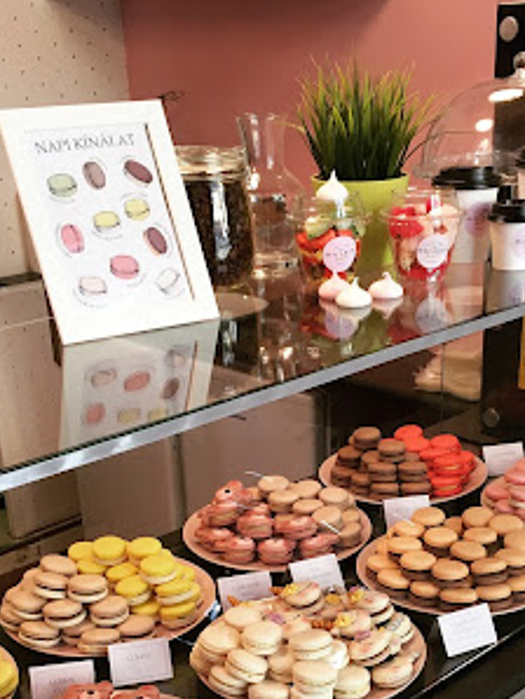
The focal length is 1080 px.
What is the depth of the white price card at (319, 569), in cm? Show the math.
Edges: (289, 571), (341, 571)
Actual size ≈ 7.9 cm
Size in the image = 341 - 289 = 52 px
Distance from the camera = focal length * actual size / size in the image = 1080 * 7.9 / 52 = 164.1 cm
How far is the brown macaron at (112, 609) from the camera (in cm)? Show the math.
Edges: (89, 610), (129, 610)
Actual size ≈ 5.5 cm
Size in the image = 129 - 89 = 40 px
Distance from the camera = focal length * actual size / size in the image = 1080 * 5.5 / 40 = 148.5 cm
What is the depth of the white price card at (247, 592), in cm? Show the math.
Edges: (218, 597), (271, 579)
Actual size ≈ 8.3 cm
Size in the image = sqrt((271 - 218)^2 + (597 - 579)^2) = 56 px
Distance from the camera = focal length * actual size / size in the image = 1080 * 8.3 / 56 = 160.1 cm
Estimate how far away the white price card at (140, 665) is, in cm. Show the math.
Edges: (108, 666), (171, 658)
Actual size ≈ 8.3 cm
Size in the image = sqrt((171 - 108)^2 + (666 - 658)^2) = 64 px
Distance from the camera = focal length * actual size / size in the image = 1080 * 8.3 / 64 = 140.1 cm
